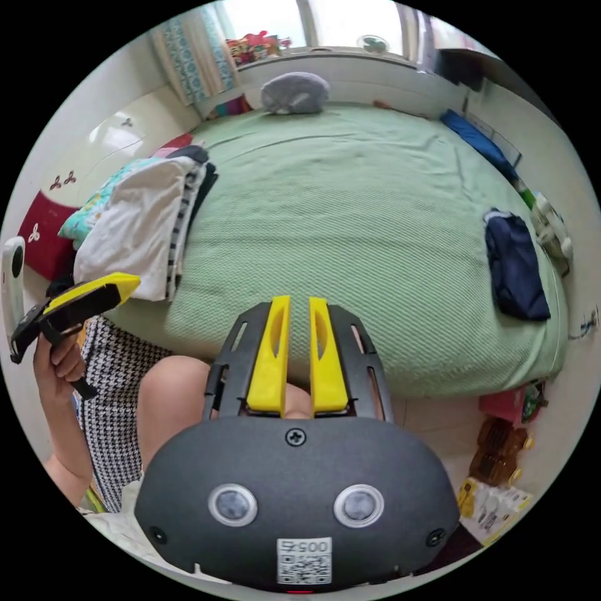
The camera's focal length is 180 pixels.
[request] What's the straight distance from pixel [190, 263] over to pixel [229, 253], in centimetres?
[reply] The segment joining pixel [190, 263] and pixel [229, 253] has a length of 11.8 cm.
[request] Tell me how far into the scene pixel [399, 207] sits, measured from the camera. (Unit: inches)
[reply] Measured from the camera, pixel [399, 207] is 12.8 in away.
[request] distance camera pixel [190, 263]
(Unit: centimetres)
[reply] Seen from the camera, pixel [190, 263] lies at a depth of 37.9 cm.
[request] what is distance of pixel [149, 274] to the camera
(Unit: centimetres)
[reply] Pixel [149, 274] is at a depth of 30.2 cm.
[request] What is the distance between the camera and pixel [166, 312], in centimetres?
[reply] From the viewpoint of this photo, pixel [166, 312] is 35.9 cm away.
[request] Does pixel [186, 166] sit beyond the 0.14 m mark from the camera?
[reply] yes
